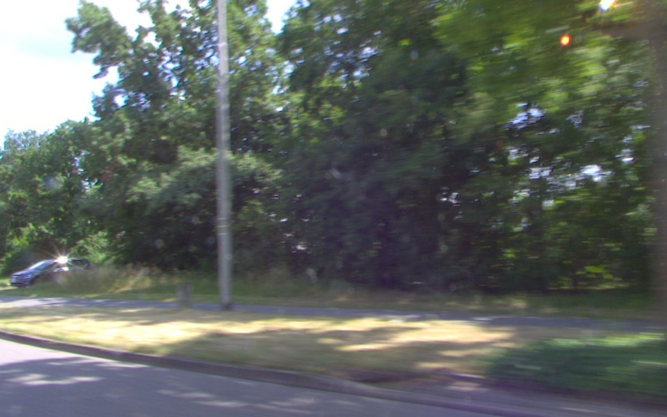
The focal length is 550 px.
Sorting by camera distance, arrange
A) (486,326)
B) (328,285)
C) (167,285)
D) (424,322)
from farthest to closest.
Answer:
(167,285) > (328,285) > (424,322) > (486,326)

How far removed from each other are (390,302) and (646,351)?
10641mm

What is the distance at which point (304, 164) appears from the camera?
2177 cm

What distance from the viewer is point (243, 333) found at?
10.8 meters

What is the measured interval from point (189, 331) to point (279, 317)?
2528 millimetres

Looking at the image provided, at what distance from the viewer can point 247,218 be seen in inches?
1027

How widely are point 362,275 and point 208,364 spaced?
1179 cm

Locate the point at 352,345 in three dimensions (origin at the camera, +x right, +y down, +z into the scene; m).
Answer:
(0.30, 2.12, 8.74)

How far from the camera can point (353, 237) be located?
18061mm

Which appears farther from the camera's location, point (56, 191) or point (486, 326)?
point (56, 191)

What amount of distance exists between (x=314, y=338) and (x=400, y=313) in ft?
14.4

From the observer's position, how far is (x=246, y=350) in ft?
28.4

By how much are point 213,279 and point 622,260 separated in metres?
18.1

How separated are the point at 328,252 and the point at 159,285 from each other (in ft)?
26.4

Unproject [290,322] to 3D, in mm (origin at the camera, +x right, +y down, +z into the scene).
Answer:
(-941, 2394, 12123)

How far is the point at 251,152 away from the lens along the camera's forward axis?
30563 millimetres

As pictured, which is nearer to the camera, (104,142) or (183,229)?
(104,142)

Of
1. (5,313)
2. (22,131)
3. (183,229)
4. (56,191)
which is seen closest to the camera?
(5,313)

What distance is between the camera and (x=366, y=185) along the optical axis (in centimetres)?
1705

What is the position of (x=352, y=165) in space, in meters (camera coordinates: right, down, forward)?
(0.72, -1.45, 19.78)

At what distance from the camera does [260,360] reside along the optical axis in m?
8.06

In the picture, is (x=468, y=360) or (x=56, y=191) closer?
(x=468, y=360)

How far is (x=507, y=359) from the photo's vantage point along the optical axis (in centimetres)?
649
